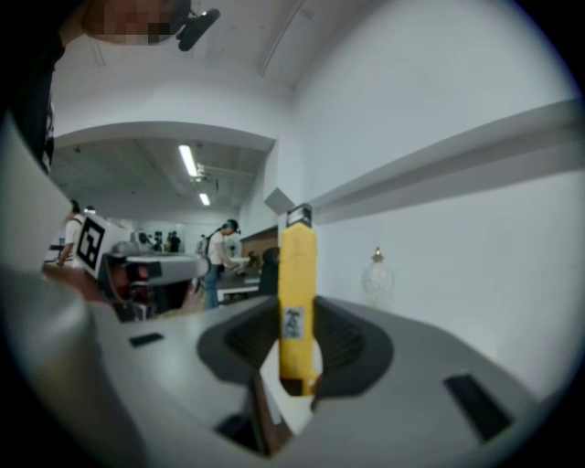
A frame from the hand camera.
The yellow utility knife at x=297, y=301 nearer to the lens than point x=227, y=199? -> Yes
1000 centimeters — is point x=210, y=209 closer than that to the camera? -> Yes
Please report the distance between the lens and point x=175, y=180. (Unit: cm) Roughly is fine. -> 396 centimeters
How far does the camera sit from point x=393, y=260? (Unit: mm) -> 563 millimeters
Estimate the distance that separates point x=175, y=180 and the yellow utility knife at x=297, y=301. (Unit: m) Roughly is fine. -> 6.28 meters
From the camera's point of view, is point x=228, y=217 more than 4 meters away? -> Yes
